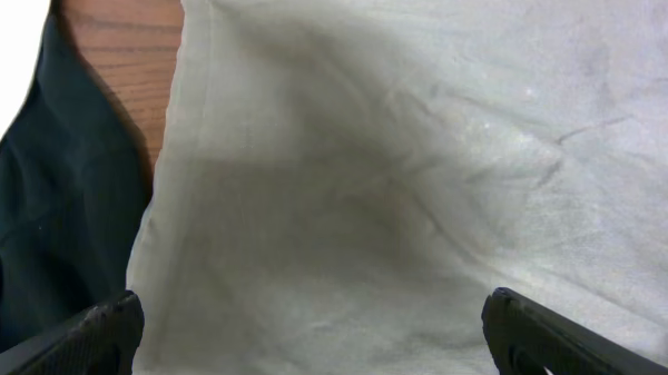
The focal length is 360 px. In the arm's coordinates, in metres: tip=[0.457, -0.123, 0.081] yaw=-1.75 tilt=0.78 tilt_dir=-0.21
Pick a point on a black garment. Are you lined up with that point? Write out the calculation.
Black garment: pixel (60, 193)
Spot straight below the gripper: (306, 306)
Gap right in the picture ≈ -0.123 m
Gap up in the picture ≈ 0.052 m
Picture right, in the arm's axes = (cos(yaw), sin(yaw)) = (cos(-1.75), sin(-1.75)) = (-0.178, -0.984)
Picture up, in the arm's axes = (-sin(yaw), cos(yaw)) = (0.984, -0.178)
Move = gap right · picture right + gap up · picture up = -0.123 · (-0.178, -0.984) + 0.052 · (0.984, -0.178) = (0.073, 0.112) m
Goal = tip + move = (0.457, -0.123) + (0.073, 0.112) = (0.530, -0.011) m
Distance to move = √(0.073² + 0.112²) = 0.134 m
Lined up (within 0.02 m)? 0.134 ≥ 0.02, so no
